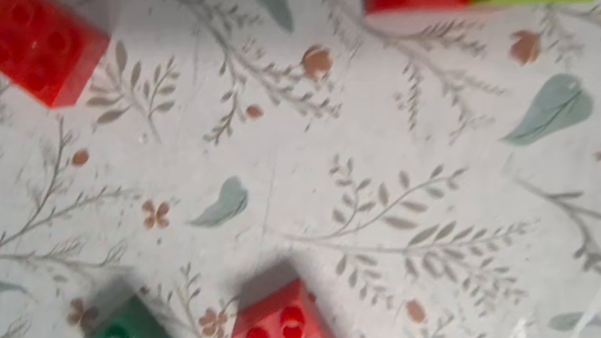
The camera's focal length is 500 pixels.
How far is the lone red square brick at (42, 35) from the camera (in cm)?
18.5
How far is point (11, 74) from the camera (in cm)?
18.8
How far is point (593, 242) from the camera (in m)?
0.194
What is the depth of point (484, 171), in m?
0.195
